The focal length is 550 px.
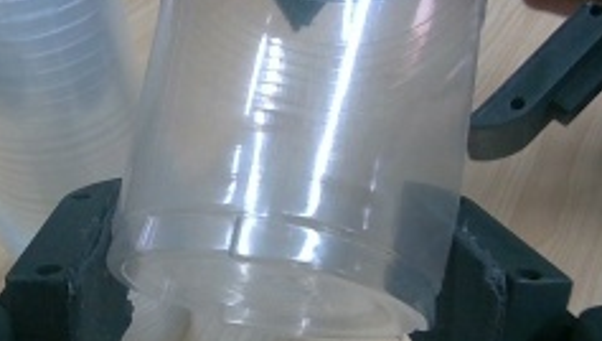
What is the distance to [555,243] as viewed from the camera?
313 millimetres

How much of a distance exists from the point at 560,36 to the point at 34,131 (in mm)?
135

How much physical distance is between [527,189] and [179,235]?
11.96 inches

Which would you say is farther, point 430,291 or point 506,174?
point 506,174

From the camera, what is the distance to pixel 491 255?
0.083 m

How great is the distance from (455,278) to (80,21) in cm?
11.1

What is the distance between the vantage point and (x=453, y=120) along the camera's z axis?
8.6 centimetres

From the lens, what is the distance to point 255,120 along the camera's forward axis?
7.4 centimetres

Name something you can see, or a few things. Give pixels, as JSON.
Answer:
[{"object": "clear cup", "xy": [308, 118]}]

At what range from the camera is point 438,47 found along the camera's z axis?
83 mm

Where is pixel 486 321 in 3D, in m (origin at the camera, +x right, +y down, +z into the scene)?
(0.025, 0.021, 0.080)

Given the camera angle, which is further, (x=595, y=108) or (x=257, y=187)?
(x=595, y=108)

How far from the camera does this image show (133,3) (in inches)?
18.40

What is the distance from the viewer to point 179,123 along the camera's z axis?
7.7 cm

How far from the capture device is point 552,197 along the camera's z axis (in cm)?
33.7

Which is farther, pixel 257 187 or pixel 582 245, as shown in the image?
pixel 582 245

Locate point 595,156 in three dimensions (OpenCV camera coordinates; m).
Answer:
(0.175, -0.007, 0.366)

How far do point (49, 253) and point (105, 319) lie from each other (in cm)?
1.5
